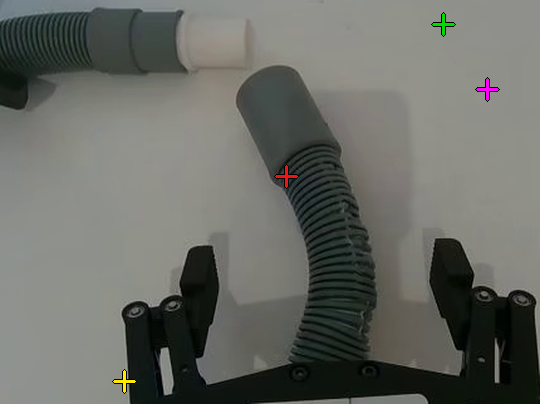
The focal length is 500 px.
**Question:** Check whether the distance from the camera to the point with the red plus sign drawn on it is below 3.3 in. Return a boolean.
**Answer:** False

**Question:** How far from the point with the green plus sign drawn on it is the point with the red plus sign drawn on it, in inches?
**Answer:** 4.0 in

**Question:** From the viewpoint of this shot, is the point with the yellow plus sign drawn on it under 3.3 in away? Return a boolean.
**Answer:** False

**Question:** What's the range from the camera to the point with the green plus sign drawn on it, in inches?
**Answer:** 7.9 in

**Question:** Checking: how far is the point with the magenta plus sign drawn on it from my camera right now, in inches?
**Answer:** 7.4 in

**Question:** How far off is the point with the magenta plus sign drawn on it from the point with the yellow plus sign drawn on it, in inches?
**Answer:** 6.8 in

